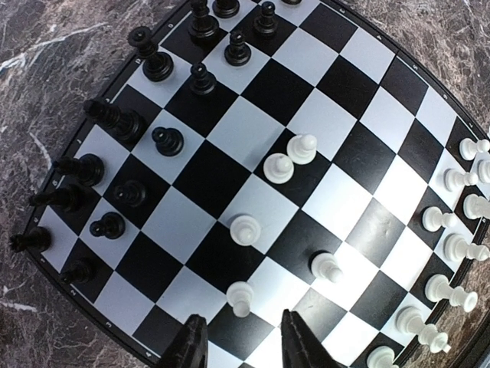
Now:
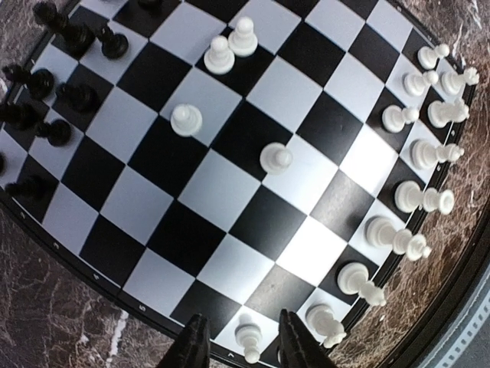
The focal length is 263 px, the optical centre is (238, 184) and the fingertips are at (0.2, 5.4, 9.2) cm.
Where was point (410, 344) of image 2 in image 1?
out of view
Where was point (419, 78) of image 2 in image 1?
[459, 176]
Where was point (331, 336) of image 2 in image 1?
out of view
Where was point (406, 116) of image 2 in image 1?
[444, 221]
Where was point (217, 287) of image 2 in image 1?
out of view
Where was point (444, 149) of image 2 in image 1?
[475, 249]
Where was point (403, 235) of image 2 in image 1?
[429, 330]
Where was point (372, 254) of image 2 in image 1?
[399, 338]
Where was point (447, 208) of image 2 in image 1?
[470, 307]
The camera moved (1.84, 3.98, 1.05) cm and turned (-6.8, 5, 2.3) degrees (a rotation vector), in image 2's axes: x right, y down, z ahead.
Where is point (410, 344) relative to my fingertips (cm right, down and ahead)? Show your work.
Same point in image 1: out of view, so can't triangulate
Estimated depth ≈ 17.4 cm
Right of the camera ≈ 15.8 cm
Down from the camera ≈ 14.6 cm
From the fingertips = (right, down, depth) - fingertips = (15.8, 14.6, 17.4) - (0.2, 5.4, 9.2) = (15.6, 9.2, 8.2) cm
Is that point where the fingertips would close? no
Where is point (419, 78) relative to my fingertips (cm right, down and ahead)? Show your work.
Same point in image 1: (459, 176)
Lens distortion: too large to triangulate
Estimated depth ≈ 12.9 cm
Right of the camera ≈ 11.4 cm
Down from the camera ≈ -6.7 cm
From the fingertips = (right, down, depth) - fingertips = (11.4, -6.7, 12.9) - (0.2, 5.4, 9.2) = (11.2, -12.1, 3.7) cm
Is that point where the fingertips would close? no
